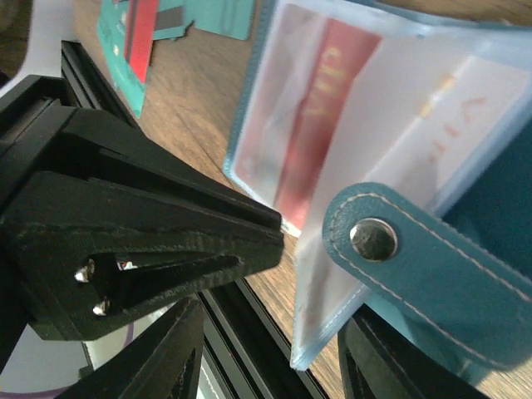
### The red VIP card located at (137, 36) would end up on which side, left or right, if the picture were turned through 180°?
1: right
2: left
1: right

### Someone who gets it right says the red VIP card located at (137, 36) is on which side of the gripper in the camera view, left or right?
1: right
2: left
2: left

